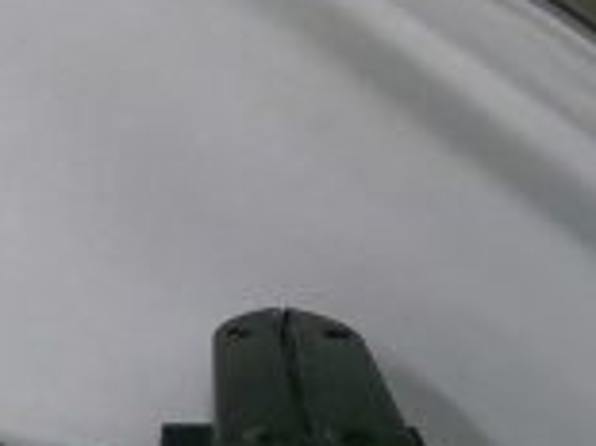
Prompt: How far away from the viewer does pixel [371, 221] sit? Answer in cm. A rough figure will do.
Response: 12

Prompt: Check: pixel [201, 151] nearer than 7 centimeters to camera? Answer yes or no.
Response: No.

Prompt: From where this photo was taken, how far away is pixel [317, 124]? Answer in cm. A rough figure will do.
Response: 13

